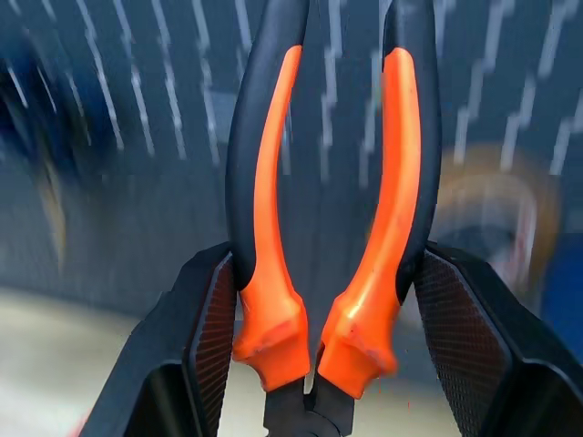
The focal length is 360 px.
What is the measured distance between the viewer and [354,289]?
85 millimetres

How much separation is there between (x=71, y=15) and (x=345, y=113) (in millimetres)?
149

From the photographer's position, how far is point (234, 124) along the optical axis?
87 mm

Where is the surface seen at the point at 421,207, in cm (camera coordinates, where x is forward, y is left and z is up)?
(8.4, -3.1, 0.3)

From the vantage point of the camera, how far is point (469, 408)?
0.227 ft

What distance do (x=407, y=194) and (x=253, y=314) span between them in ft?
0.150

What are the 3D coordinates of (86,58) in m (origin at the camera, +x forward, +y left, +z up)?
(0.193, 0.110, 0.087)

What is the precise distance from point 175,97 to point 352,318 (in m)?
0.161

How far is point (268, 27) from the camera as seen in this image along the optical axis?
0.085 meters

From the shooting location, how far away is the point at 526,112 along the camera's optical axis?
0.157 metres

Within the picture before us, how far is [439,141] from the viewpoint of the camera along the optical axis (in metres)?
0.086

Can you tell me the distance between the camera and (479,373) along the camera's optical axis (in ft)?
0.215

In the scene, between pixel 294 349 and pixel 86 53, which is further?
pixel 86 53

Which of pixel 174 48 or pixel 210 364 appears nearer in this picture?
pixel 210 364

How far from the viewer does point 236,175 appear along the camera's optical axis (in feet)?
0.279

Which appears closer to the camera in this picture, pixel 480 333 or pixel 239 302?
pixel 480 333

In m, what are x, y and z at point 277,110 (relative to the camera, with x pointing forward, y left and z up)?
(0.085, 0.002, 0.026)

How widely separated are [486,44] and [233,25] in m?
0.111

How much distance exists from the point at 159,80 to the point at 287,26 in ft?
0.422

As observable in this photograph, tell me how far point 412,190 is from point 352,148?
10.4 cm

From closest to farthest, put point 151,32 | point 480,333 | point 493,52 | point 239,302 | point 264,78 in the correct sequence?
1. point 480,333
2. point 264,78
3. point 239,302
4. point 493,52
5. point 151,32

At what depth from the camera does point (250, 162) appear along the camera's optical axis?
0.277ft

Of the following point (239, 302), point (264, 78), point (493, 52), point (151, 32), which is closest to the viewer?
point (264, 78)
